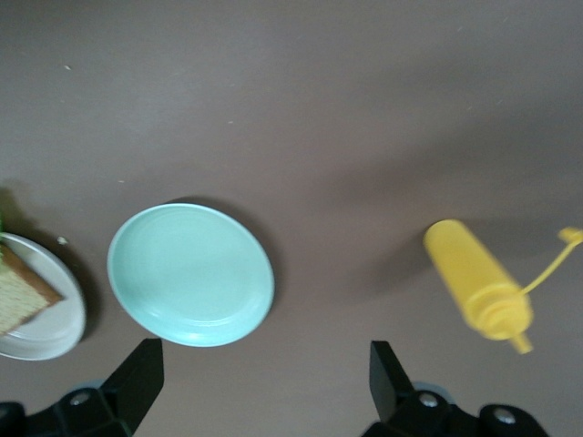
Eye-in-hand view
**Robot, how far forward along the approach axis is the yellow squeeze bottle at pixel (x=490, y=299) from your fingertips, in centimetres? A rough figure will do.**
10

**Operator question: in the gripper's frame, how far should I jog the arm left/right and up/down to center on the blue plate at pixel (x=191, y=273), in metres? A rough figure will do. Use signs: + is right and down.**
-0.11, 0.04

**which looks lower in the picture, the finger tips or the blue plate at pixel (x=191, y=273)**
the finger tips

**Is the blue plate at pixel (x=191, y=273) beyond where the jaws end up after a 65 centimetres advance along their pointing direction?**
no

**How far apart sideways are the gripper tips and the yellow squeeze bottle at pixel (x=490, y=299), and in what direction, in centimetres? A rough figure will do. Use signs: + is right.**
16

